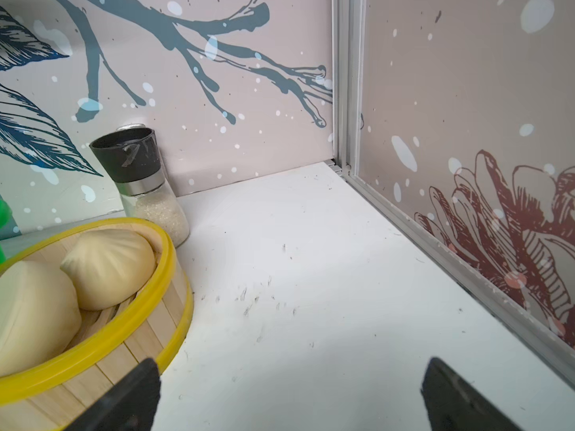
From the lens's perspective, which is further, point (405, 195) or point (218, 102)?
point (218, 102)

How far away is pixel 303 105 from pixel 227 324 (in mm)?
404

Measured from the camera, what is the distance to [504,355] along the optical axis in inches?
7.74

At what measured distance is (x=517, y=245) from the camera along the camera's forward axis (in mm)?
270

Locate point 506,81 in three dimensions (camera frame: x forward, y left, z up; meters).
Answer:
(0.245, -0.201, 0.115)

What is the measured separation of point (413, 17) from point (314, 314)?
34.3 cm

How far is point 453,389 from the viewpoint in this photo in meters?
0.075

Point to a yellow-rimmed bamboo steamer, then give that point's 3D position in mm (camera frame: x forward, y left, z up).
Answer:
(162, 345), at (208, 98, -95)

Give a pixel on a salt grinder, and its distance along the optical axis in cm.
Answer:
(143, 181), 28.5 cm

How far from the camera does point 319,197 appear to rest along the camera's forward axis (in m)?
0.402

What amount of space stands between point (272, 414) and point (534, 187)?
28.9 centimetres

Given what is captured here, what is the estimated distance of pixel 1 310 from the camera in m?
0.175

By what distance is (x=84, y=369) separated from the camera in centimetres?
16.5

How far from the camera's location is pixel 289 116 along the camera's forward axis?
0.511m

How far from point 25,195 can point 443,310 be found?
0.595 m

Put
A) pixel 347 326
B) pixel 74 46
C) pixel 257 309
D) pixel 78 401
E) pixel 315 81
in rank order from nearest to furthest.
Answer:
pixel 78 401
pixel 347 326
pixel 257 309
pixel 74 46
pixel 315 81

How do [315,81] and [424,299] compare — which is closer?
[424,299]

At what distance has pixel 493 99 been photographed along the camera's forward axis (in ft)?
0.850

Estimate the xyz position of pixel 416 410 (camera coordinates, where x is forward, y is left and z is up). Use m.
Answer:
(0.175, -0.085, -0.121)
